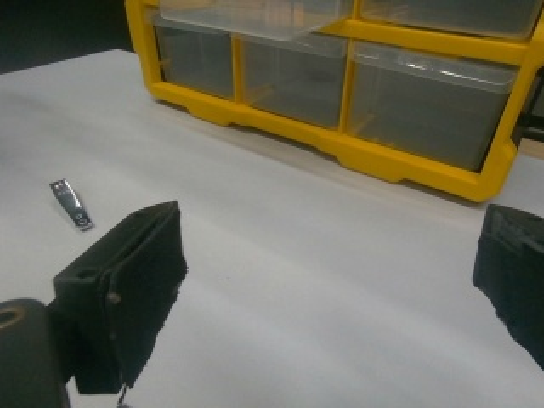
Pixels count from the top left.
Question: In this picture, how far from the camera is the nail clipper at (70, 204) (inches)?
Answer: 10.8 in.

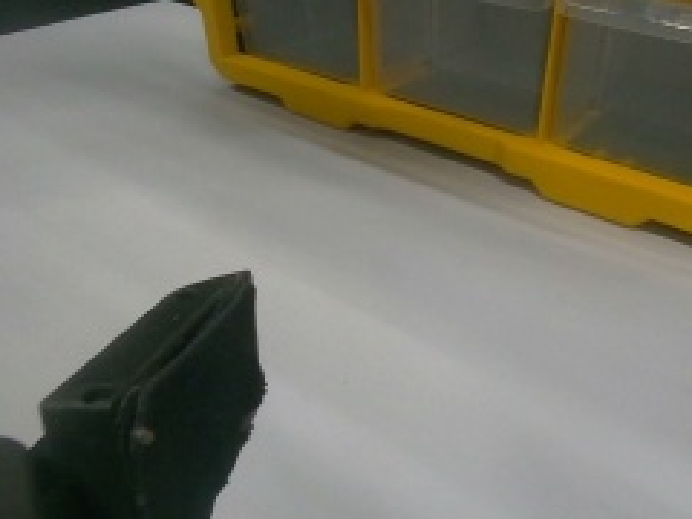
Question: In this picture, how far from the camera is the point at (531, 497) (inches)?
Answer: 7.1 in.

